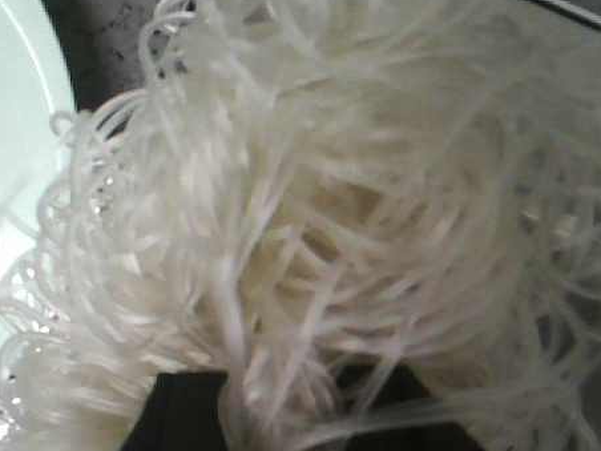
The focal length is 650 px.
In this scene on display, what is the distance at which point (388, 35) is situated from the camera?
0.360ft

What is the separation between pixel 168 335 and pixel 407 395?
0.133ft

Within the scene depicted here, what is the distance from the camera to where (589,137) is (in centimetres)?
17.4

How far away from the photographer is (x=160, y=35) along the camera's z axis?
191 millimetres

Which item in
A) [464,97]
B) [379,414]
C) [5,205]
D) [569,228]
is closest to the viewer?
[379,414]

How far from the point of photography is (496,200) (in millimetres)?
110

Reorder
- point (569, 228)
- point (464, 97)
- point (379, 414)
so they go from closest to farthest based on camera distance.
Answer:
point (379, 414)
point (464, 97)
point (569, 228)

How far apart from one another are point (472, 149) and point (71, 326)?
78 mm

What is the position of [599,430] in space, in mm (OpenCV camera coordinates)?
(83, 57, 186)

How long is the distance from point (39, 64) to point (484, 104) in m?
0.126

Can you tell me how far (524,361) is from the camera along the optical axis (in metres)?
0.120

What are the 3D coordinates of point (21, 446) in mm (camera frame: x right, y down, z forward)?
(-54, 43, 125)

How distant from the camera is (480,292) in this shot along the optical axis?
108mm

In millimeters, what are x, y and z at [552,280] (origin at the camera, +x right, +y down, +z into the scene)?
(66, 14, 177)

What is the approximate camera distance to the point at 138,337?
0.111 m

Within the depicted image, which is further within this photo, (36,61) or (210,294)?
(36,61)

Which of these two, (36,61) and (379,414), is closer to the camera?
(379,414)

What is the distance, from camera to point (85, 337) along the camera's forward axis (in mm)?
118

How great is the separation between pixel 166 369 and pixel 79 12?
128 millimetres

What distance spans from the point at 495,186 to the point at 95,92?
0.129 meters

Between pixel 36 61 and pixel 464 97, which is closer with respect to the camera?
pixel 464 97

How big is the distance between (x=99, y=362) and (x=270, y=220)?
1.72 inches

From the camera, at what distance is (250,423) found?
0.304ft
